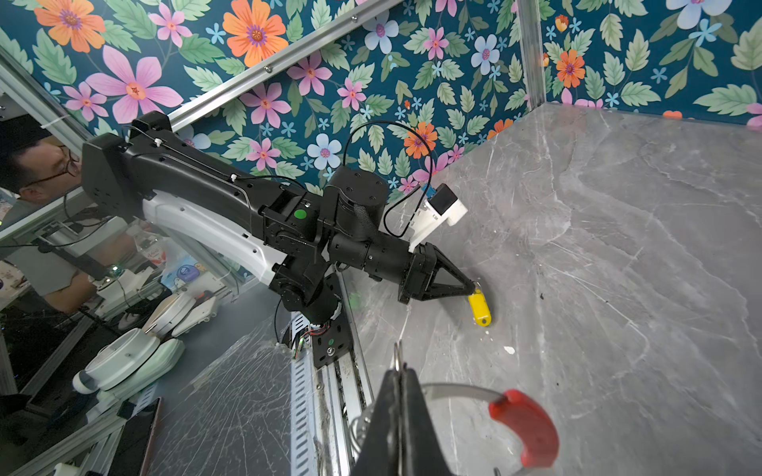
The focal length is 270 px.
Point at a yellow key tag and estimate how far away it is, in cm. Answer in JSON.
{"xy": [482, 318], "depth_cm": 36.6}
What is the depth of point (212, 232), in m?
0.361
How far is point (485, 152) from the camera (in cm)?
71.7
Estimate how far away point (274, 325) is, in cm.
56.4
